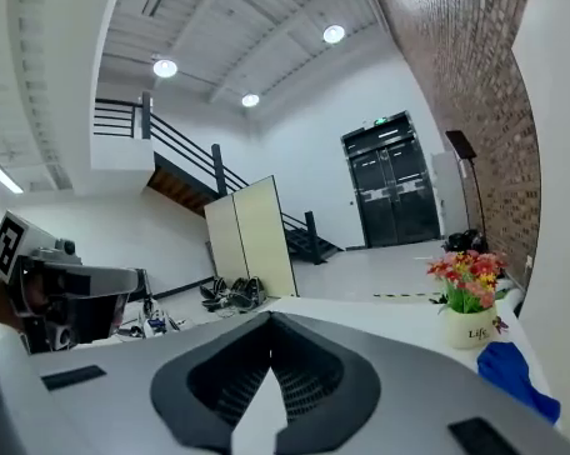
<question>If you stretched a string from the surface at [370, 124] straight to the surface at [390, 270], how long would it be? [feet] Just the number.</question>
<answer>12.6</answer>
<question>Using depth, how far is the surface at [409, 118] from the surface at [304, 60]? [feet] Just the number.</question>
<answer>12.1</answer>
<question>I want the one farther from the camera, the surface at [204, 264] or the surface at [390, 270].</question>
<answer>surface at [204, 264]</answer>
<question>How far off is the surface at [254, 231] from the surface at [204, 264]? [feet] Just the number.</question>
<answer>8.6</answer>
<question>Need depth of the surface at [254, 231] from the camera. [feet] Just the number.</question>
<answer>9.6</answer>
<question>Say which is nearer to the lens: the surface at [170, 194] or the surface at [304, 60].</question>
<answer>surface at [170, 194]</answer>
<question>Judge whether the surface at [370, 124] lies more than 7 feet away from the camera. Write 1 for yes and 0 for no.</question>
<answer>1</answer>
